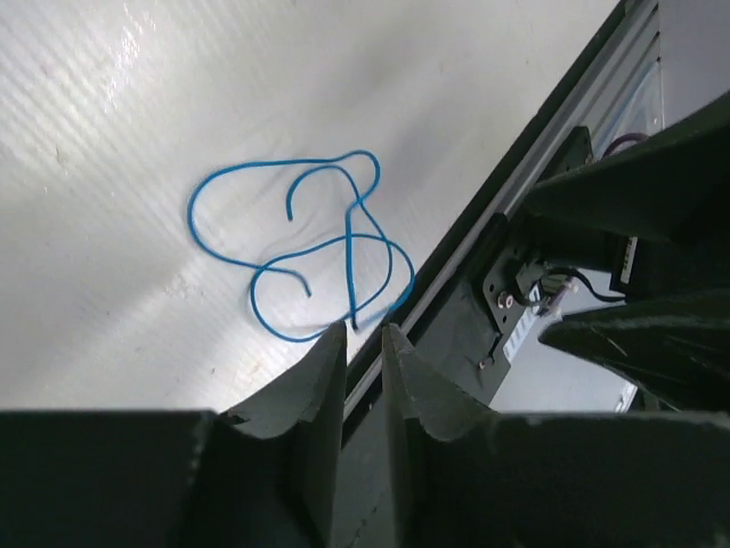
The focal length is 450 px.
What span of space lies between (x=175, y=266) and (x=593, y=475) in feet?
0.589

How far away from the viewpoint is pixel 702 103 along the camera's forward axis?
0.530m

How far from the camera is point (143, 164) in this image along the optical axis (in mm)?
165

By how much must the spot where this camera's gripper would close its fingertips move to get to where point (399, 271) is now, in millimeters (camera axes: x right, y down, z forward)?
(22, -23, 131)

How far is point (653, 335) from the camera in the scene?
0.491 ft

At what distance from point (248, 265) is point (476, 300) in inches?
7.78

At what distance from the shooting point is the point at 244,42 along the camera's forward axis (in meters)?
0.182

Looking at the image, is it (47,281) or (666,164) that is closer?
(47,281)

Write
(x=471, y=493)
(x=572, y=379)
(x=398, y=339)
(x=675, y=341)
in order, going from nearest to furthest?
(x=471, y=493) → (x=398, y=339) → (x=675, y=341) → (x=572, y=379)

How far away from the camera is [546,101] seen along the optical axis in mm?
370

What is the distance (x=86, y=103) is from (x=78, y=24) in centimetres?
2.4

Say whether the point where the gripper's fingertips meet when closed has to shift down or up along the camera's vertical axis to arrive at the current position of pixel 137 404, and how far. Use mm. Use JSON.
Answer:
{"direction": "down", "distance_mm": 34}

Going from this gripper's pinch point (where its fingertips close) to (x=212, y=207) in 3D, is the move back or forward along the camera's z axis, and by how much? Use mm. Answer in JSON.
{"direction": "forward", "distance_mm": 38}

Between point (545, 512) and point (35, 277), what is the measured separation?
0.570 ft

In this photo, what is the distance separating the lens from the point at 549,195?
21.2cm

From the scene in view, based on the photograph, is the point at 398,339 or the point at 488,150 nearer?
the point at 398,339

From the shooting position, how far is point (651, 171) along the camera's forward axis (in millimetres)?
193

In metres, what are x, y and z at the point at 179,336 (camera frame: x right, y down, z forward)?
(-0.080, 0.023, 0.190)

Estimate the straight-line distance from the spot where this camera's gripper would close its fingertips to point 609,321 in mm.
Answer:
86

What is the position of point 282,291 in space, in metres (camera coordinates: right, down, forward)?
(-0.042, 0.005, 0.222)

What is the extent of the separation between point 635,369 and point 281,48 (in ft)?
0.637

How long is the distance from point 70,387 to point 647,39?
0.608 metres

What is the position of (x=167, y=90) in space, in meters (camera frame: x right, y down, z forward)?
(-0.075, -0.071, 0.166)

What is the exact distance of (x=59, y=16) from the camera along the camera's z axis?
14.0 centimetres

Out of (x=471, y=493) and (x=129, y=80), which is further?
(x=129, y=80)

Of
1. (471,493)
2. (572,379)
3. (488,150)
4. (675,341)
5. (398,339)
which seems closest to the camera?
(471,493)

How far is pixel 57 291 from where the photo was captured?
15.5cm
